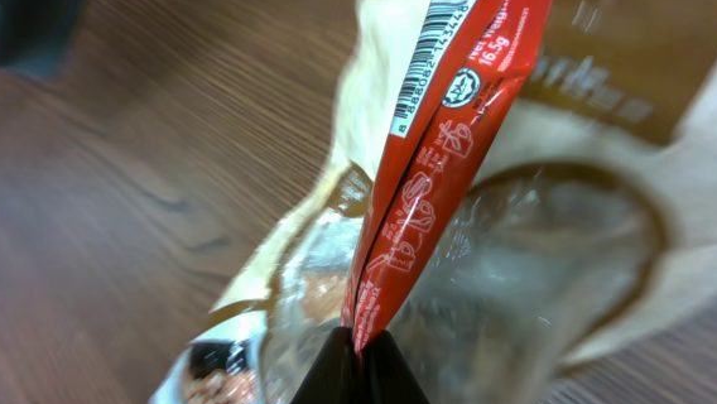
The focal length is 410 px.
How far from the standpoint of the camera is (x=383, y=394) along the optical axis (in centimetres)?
6.3

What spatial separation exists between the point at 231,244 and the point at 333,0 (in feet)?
0.410

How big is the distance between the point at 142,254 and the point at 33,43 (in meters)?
0.178

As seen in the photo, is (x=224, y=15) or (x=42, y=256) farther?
(x=42, y=256)

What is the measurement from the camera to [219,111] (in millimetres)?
215

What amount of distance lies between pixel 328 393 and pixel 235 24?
0.203m

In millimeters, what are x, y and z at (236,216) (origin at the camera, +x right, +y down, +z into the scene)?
(-60, 7, 204)

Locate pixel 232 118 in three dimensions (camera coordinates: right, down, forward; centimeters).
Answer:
(-6.4, -4.3, 21.0)

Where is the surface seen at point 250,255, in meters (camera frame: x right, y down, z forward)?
(-0.052, 0.026, 0.198)

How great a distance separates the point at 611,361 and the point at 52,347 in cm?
33.3

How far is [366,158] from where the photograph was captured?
16.0cm

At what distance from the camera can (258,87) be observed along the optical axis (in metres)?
0.202

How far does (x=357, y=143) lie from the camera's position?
163 millimetres

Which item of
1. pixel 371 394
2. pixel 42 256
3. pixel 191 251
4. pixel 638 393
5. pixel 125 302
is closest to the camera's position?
pixel 371 394

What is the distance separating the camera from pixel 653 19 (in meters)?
0.120

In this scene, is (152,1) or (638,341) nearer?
(638,341)

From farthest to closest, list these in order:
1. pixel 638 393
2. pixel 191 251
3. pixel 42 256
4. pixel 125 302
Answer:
pixel 42 256, pixel 125 302, pixel 191 251, pixel 638 393

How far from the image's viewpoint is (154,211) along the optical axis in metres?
0.236

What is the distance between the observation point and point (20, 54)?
0.284 meters

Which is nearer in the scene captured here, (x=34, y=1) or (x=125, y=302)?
(x=125, y=302)

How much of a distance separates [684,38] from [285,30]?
0.513ft

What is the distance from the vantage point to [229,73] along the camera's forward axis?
21.3cm

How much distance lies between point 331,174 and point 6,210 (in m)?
0.316
